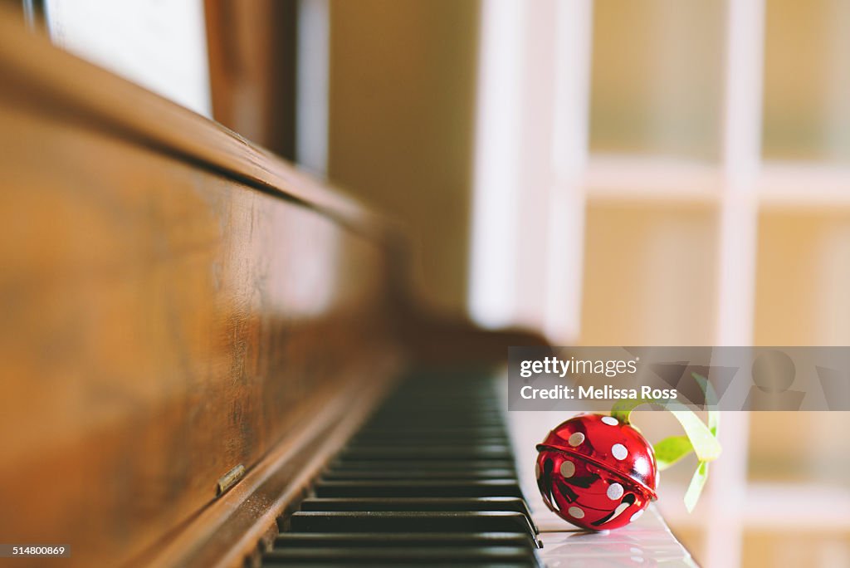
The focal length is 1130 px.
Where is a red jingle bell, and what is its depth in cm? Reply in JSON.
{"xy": [596, 472], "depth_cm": 43.1}
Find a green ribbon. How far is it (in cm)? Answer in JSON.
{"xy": [686, 442], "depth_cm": 47.1}
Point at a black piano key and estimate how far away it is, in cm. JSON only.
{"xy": [403, 540], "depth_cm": 40.5}
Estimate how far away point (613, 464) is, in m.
0.43
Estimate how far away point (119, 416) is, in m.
0.34
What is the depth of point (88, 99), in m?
0.32
